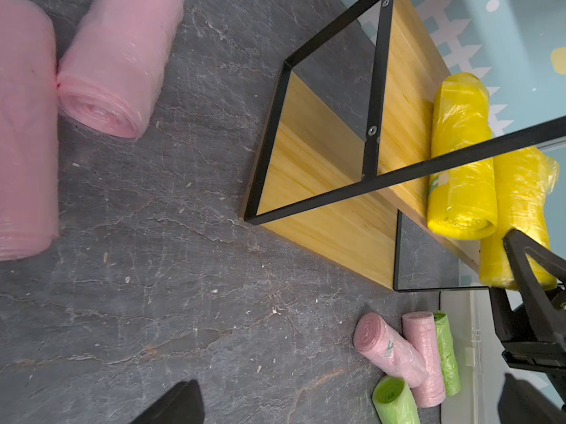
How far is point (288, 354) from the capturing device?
345mm

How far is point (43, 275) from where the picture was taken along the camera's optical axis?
0.241 metres

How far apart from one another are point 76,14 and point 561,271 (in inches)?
16.70

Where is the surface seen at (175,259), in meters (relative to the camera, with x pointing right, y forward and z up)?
(-0.089, 0.293, -0.040)

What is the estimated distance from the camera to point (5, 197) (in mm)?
201

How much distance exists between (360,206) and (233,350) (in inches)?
10.28

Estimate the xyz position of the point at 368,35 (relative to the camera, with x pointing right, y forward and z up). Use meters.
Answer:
(0.170, 0.598, 0.322)

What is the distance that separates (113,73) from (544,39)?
0.704 meters

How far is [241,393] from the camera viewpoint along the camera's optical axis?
1.000 ft

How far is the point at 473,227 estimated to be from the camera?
223 mm

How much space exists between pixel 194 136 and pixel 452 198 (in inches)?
9.57

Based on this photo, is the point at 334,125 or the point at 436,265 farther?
the point at 436,265

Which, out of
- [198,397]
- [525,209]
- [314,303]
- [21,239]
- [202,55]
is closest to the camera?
[198,397]

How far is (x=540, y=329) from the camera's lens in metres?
0.190

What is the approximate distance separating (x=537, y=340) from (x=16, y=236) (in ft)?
1.117

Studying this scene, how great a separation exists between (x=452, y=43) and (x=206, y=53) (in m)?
0.497

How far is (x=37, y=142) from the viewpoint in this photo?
0.709ft

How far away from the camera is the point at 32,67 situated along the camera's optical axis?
22.4 centimetres

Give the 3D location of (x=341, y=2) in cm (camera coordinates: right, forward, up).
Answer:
(10.5, 54.2, 34.0)

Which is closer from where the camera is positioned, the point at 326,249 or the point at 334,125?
the point at 326,249

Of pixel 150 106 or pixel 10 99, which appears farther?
pixel 150 106

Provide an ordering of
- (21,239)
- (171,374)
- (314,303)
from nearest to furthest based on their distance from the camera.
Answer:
(21,239) < (171,374) < (314,303)

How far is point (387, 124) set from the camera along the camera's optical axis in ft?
0.727
